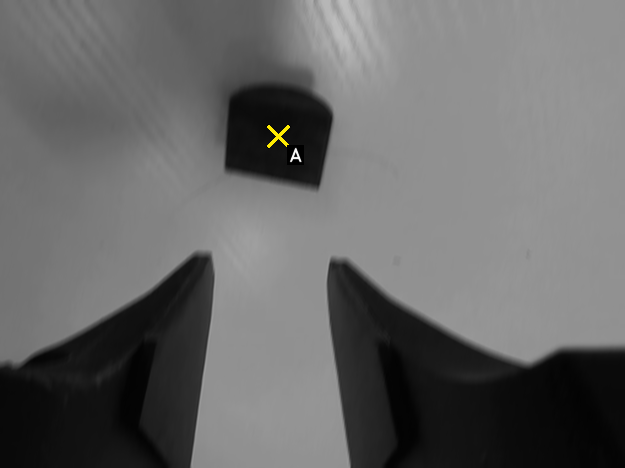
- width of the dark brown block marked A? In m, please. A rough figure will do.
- 0.04 m
